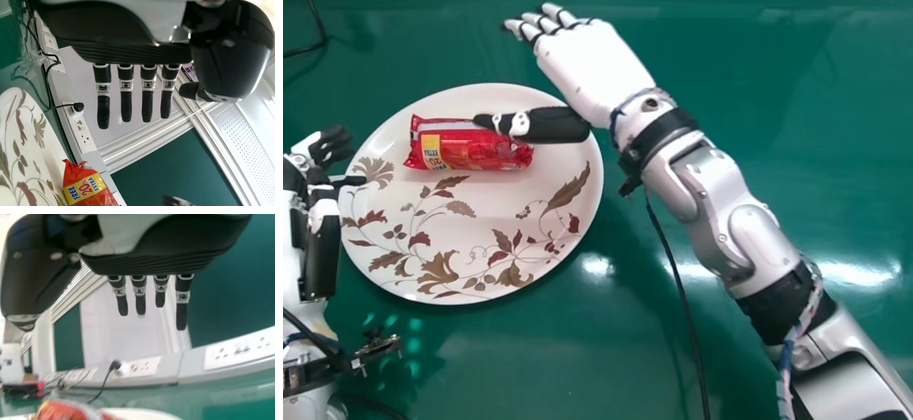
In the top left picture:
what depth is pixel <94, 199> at Looks like 183 mm.
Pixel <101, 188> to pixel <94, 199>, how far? Estimated: 20 mm.
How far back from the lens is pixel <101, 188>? It's roughly 200 mm from the lens.
